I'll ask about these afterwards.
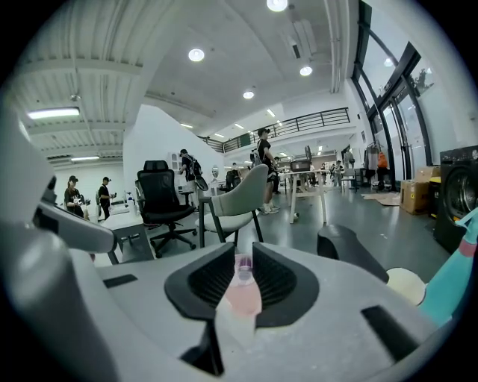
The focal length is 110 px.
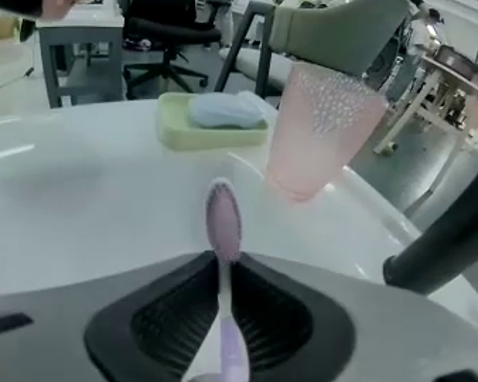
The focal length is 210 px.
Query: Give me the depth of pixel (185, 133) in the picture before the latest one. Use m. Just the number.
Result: 4.0
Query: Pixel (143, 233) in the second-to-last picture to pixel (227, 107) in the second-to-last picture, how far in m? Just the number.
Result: 7.8
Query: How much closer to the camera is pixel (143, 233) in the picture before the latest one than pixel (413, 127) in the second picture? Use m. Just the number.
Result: 1.6
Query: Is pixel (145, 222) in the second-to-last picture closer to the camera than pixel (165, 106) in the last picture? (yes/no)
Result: No.
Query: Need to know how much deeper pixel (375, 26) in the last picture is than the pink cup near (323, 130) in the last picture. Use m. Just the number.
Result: 0.3
